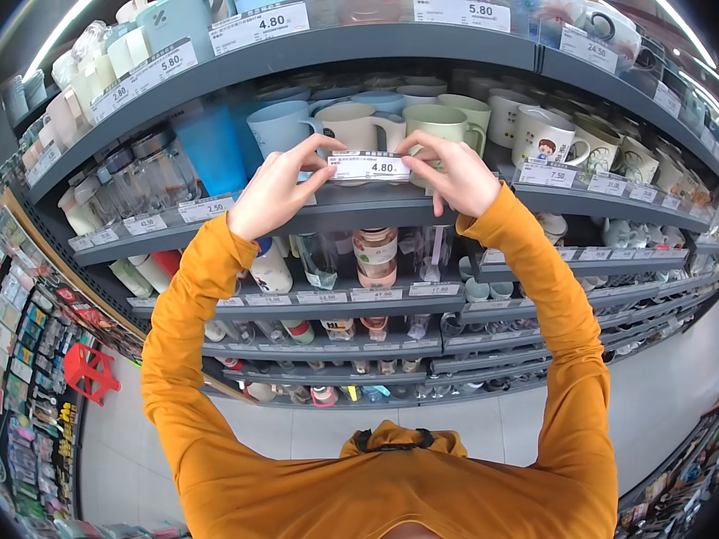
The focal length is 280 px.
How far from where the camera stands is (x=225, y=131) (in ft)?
1.030

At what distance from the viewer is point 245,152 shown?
34.9 cm

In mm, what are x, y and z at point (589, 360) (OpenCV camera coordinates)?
(284, 109, 236)

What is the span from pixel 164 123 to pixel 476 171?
459 mm

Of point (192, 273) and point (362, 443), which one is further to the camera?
point (362, 443)

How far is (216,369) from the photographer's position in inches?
41.25

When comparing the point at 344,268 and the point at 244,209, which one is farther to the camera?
the point at 344,268

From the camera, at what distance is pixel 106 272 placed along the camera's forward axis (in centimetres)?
49.4

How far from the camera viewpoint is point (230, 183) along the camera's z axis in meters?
0.351

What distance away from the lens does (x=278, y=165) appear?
253 mm

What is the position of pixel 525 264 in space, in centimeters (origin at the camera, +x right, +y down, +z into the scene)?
(18.7, -0.7, 27.0)

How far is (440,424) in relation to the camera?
1.405 m

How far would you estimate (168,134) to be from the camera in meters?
0.311

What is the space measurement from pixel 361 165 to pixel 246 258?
0.565 ft

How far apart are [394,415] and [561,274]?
1363 mm

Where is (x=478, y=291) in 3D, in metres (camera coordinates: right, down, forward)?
(0.273, 0.050, 0.592)

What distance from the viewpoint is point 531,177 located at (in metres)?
0.309

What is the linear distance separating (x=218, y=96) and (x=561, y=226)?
0.686 m

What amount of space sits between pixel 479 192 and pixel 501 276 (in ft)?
0.863

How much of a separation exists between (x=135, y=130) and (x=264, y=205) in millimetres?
407

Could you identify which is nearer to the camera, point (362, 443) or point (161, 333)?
point (161, 333)
